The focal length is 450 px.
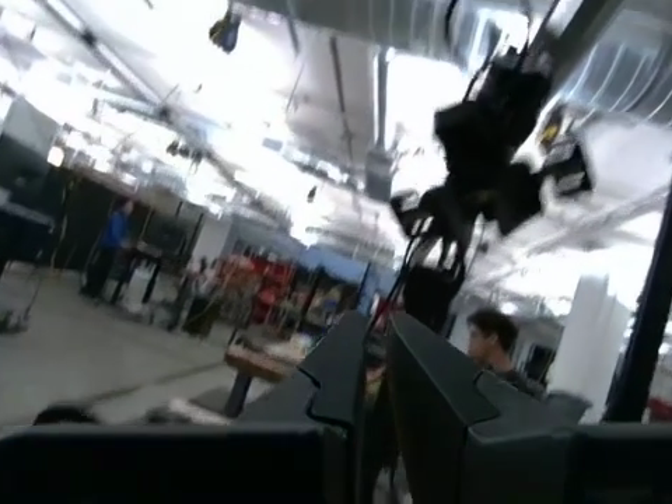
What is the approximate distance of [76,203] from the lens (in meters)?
5.129

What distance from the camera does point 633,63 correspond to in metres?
2.124

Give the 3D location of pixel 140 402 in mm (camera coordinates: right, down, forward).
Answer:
(-1451, 1119, 3361)

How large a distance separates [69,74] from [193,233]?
6.961 ft

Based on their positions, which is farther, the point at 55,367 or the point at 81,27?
the point at 81,27

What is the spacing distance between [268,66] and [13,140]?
2522 millimetres

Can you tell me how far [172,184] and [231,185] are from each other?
2.375 feet

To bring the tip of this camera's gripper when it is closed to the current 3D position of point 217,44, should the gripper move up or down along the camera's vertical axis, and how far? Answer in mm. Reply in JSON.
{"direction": "up", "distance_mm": 1589}

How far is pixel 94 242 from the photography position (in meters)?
5.457

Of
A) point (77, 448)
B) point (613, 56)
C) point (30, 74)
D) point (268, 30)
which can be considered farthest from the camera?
point (30, 74)

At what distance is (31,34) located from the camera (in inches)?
171.53

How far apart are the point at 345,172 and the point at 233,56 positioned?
1.807 m

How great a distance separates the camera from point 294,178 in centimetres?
542.8

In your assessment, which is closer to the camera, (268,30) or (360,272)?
(268,30)

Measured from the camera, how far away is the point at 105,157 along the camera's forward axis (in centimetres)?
529.4

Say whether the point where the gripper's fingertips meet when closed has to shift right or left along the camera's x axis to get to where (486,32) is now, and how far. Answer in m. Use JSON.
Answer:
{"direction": "right", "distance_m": 0.757}

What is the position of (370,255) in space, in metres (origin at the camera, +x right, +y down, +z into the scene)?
(0.394, 0.042, 5.203)

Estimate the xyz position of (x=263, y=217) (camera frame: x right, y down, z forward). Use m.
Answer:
(-0.875, -0.415, 5.541)

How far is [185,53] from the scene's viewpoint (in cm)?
395.7

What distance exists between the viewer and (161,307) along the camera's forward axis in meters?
5.659

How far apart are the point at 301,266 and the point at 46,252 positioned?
8.762 ft

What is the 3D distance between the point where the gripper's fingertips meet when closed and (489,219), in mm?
391

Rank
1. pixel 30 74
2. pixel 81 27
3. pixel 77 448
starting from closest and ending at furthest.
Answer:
pixel 77 448
pixel 81 27
pixel 30 74

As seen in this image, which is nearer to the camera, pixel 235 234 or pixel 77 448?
pixel 77 448

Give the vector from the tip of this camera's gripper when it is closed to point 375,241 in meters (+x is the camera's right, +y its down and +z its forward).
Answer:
(0.448, -0.139, 5.117)

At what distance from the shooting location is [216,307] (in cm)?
552.1

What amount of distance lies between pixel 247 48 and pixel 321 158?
1.691 m
